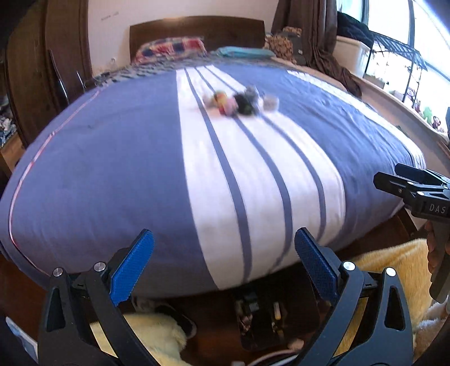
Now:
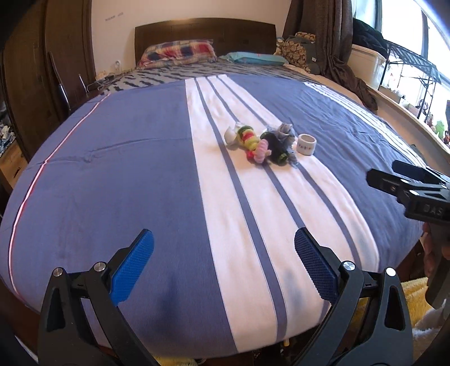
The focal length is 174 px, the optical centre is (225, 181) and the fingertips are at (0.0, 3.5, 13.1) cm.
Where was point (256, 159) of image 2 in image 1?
[226, 111]
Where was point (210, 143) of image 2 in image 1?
[192, 106]
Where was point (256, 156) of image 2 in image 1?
[225, 109]
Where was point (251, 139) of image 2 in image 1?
[222, 98]
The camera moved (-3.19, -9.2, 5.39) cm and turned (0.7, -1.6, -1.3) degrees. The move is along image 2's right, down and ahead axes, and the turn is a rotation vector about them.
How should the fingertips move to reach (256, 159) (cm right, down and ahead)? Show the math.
Same point in image 1: (226, 111)
Lens distortion: too large to triangulate
Depth by eye ≈ 24.2 cm
Right of the camera = (x − centre x) × depth / focal length = (256 − 225) × 24.2 / 174 = 4.3 cm
Down from the camera = (y − centre y) × depth / focal length = (159 − 181) × 24.2 / 174 = -3.1 cm
Offset = (right, down, depth) − fingertips = (4.3, -3.1, 24.2) − (0.0, 3.5, 13.1) = (4.3, -6.6, 11.1) cm
Between the fingers? no
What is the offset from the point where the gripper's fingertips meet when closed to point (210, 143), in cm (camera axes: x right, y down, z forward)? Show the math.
Same point in image 1: (192, 106)
Lens distortion: too large to triangulate
Depth by eye ≈ 29.1 cm
Right of the camera = (x − centre x) × depth / focal length = (210 − 225) × 29.1 / 174 = -2.5 cm
Down from the camera = (y − centre y) × depth / focal length = (143 − 181) × 29.1 / 174 = -6.4 cm
Offset = (right, down, depth) − fingertips = (-2.5, -6.4, 29.1) − (0.0, 3.5, 13.1) = (-2.5, -9.9, 16.0) cm
Between the fingers? no
